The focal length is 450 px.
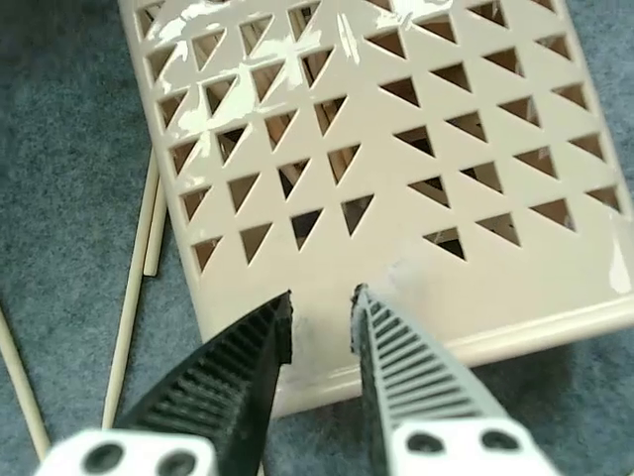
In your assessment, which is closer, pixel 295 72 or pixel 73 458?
pixel 73 458

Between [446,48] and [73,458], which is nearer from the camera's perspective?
[73,458]

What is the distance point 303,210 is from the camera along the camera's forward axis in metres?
0.163

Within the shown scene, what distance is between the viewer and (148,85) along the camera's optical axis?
17.8 centimetres

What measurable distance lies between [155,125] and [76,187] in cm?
6.0

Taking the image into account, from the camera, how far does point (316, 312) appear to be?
159 mm

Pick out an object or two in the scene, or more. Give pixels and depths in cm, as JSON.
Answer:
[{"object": "basket wall", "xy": [213, 288], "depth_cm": 16.3}]

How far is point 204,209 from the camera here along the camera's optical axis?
16.7 centimetres

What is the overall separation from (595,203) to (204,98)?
0.477 ft

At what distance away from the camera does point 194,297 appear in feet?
0.541

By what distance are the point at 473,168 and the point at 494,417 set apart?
100mm

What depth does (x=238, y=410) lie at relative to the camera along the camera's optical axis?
0.292 ft

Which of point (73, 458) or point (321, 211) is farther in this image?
point (321, 211)

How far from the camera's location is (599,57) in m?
0.198

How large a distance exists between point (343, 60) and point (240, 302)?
0.321 feet

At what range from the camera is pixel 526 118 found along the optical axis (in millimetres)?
162

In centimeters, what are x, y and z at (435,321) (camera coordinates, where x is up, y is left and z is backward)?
(-3.0, -4.2, -15.3)

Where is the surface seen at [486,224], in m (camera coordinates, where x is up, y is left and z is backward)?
(0.003, -0.061, -0.156)
